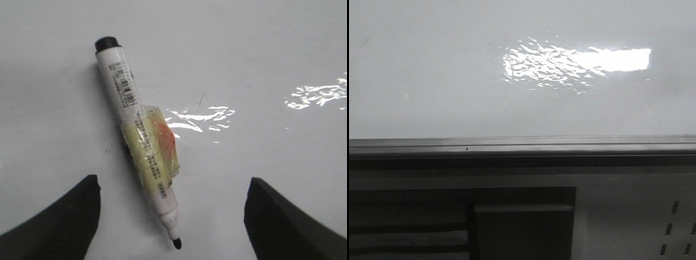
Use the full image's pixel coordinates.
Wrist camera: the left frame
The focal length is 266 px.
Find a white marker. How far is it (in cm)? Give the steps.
Pixel: (135, 130)
Opposite edges: (110, 37), (178, 214)
Span in the image = sqrt((178 - 110)**2 + (214 - 37)**2) = 190 px
True span ~ 11.3 cm
Depth = focal length * true span / span in the image = 266 * 11.3 / 190 = 15.8 cm
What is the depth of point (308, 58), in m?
0.201
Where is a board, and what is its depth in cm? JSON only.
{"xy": [271, 59], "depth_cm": 19.5}
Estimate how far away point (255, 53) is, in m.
0.192
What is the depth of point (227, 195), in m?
0.192
